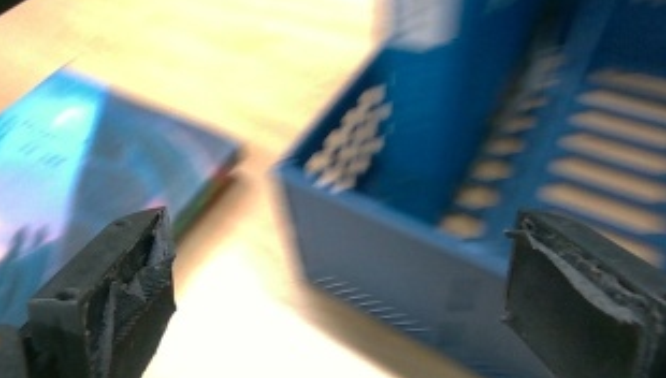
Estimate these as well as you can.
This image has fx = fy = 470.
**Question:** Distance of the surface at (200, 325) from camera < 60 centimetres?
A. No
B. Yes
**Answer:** B

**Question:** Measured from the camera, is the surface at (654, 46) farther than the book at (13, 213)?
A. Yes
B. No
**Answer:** A

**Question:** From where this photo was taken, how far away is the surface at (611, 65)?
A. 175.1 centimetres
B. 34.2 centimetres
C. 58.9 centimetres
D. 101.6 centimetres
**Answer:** B

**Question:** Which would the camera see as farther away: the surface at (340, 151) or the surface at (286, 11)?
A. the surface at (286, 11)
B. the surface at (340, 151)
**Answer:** A

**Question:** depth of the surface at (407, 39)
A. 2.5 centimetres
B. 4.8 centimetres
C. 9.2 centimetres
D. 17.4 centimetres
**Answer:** D

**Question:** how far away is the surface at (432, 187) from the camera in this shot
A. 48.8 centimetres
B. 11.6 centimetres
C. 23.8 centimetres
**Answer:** C

